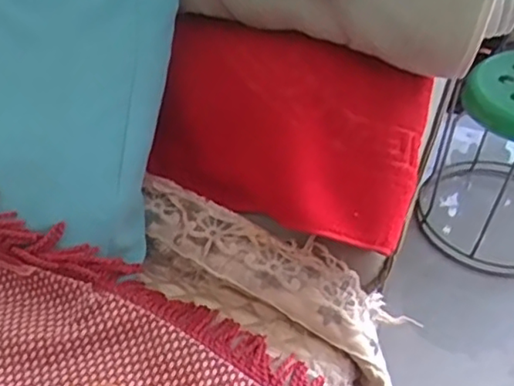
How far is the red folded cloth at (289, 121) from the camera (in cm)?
45.4
